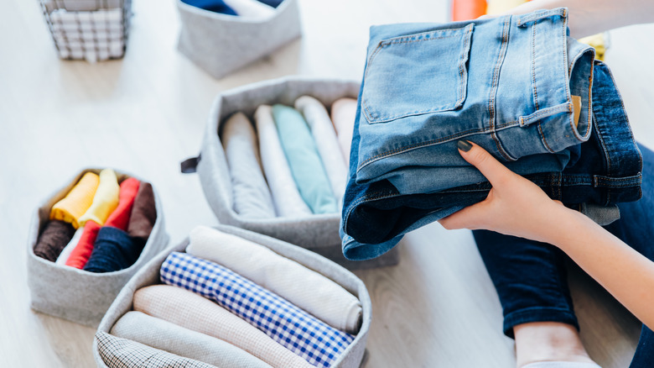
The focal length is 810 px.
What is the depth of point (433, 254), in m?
1.169
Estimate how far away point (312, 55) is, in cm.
143.6
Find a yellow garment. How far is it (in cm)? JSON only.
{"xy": [76, 200], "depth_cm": 109.5}
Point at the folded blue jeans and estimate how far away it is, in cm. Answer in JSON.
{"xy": [571, 185], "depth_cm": 83.8}
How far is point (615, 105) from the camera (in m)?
0.853
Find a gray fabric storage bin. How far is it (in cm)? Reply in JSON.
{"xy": [220, 174], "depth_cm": 110.2}
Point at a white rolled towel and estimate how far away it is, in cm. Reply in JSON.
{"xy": [280, 276], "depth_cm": 100.6}
